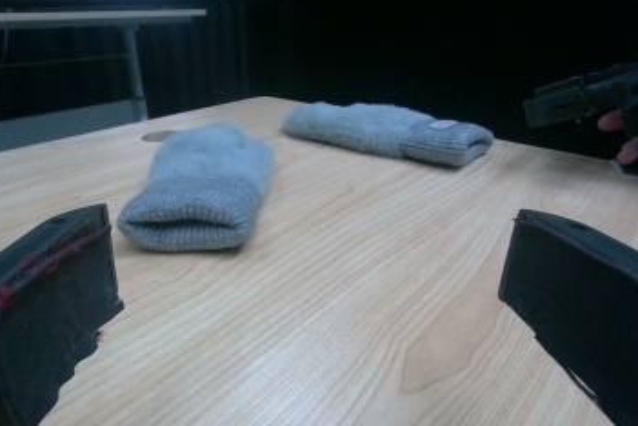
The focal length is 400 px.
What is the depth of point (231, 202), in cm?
23.6
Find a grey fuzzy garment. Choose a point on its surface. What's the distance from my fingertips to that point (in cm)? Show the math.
Where the fingertips would meet: at (304, 234), depth ≈ 11.4 cm
Grey fuzzy garment: at (388, 130), depth ≈ 39.3 cm
Forward = object depth − fingertip depth = 39.3 − 11.4 = 27.9 cm
Right of the fingertips ≈ 10.7 cm
Down from the fingertips ≈ -8.5 cm
Distance = √(forward² + right² + down²) = √(27.9² + 10.7² + (-8.5)²) = 31.1 cm
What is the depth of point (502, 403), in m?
0.15
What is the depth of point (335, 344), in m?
0.18
